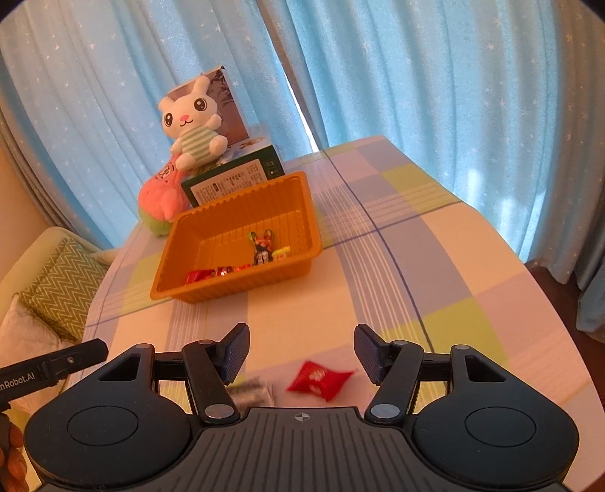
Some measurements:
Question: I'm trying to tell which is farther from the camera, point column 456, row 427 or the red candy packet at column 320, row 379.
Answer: red candy packet at column 320, row 379

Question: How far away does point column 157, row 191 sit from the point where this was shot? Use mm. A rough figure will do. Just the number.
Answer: 591

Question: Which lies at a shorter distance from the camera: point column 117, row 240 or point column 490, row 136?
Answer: point column 490, row 136

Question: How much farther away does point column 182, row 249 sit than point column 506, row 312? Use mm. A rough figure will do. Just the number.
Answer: 225

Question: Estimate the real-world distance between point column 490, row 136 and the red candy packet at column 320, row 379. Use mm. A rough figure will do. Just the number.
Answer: 850

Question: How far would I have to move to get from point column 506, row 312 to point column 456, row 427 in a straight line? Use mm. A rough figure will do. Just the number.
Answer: 301

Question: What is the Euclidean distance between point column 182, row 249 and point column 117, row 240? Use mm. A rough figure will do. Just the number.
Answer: 1082

